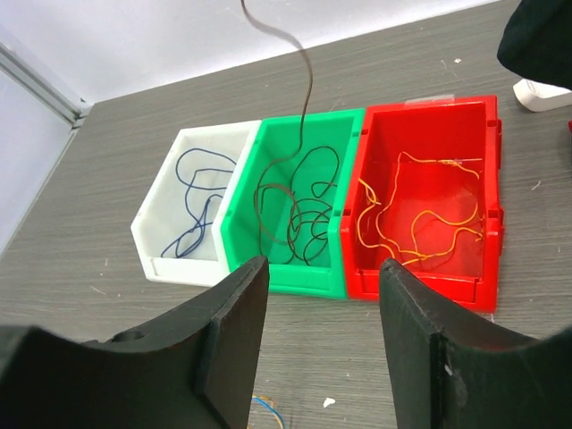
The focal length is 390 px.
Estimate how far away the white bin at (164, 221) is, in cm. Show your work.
Actual span ≈ 18.4 cm
Edge pixels: (172, 282), (206, 127)
Span in the image = √((206 − 172)² + (282 − 127)²) = 159 px
Depth = focal length × actual span / span in the image = 390 × 18.4 / 159 = 45.1 cm
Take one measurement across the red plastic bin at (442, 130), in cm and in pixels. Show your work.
Actual span ≈ 11.9 cm
Edge pixels: (349, 190), (499, 205)
Span in the image = √((499 − 349)² + (205 − 190)²) = 151 px
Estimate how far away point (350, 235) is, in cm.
31.7
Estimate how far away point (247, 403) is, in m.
0.111
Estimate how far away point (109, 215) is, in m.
0.573
